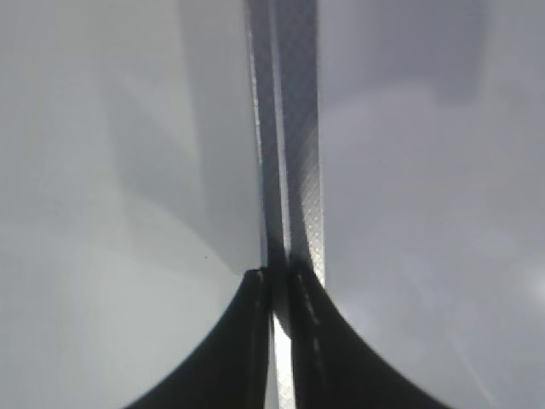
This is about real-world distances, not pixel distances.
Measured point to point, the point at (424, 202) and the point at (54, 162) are 97 mm apart.
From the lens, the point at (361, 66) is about 100 mm away.
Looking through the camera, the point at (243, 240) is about 118 mm away.
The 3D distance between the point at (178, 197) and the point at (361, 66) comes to 57 mm.
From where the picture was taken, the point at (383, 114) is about 104 mm away.
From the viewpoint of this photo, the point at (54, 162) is 106 mm away.
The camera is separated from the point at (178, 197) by 112 mm.
